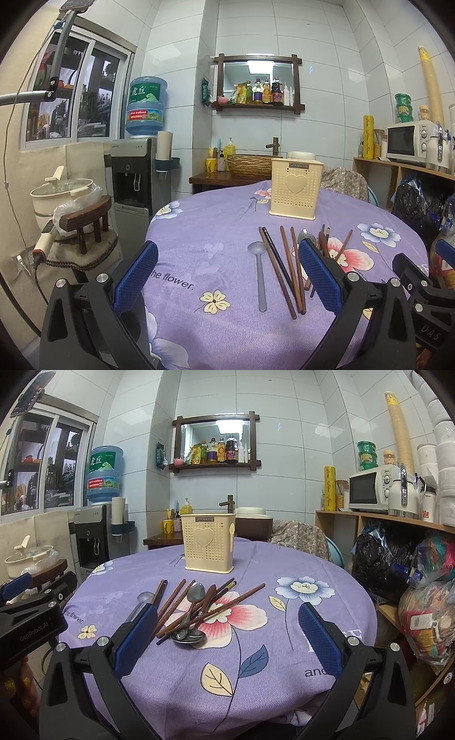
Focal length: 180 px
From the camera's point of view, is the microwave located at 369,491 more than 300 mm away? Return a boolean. true
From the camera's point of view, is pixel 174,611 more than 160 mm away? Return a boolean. true
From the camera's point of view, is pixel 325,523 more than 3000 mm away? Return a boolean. false
